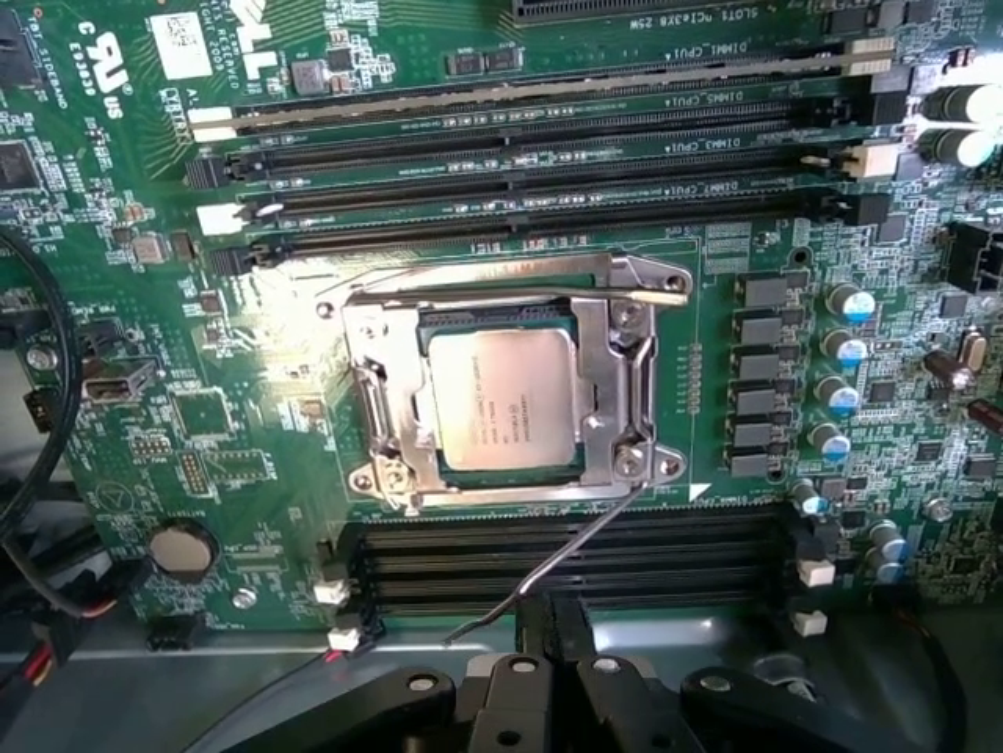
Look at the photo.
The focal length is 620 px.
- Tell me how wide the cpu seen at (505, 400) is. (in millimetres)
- 39 millimetres.
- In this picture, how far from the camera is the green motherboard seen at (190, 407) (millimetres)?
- 188 millimetres.
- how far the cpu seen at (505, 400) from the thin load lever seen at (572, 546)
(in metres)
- 0.055 metres.
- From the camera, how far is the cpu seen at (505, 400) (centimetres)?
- 17.2 centimetres.
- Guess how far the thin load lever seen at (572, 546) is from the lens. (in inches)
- 7.6 inches.
